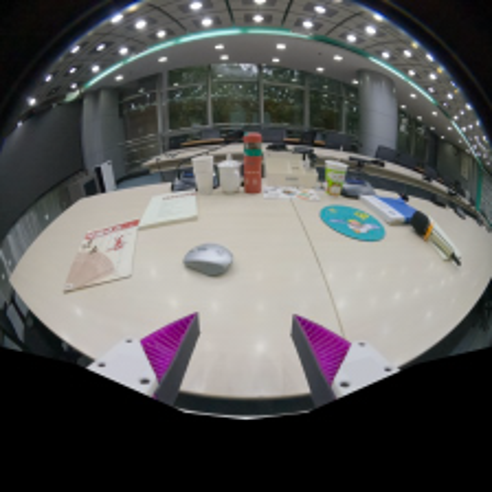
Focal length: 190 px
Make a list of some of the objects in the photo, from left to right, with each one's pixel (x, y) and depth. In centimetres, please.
1. illustrated paper booklet: [104, 255], 39.0 cm
2. illustrated paper booklet: [170, 207], 58.8 cm
3. white lidded mug: [203, 165], 62.4 cm
4. white paper cup: [203, 179], 65.7 cm
5. white paper cup: [205, 163], 62.0 cm
6. silver computer mouse: [211, 260], 33.9 cm
7. white lidded mug: [227, 170], 62.8 cm
8. red bottle: [253, 152], 60.7 cm
9. illustrated paper booklet: [271, 192], 70.3 cm
10. beige box: [282, 168], 77.4 cm
11. white paper cup: [334, 172], 60.8 cm
12. round teal mouse pad: [352, 222], 50.7 cm

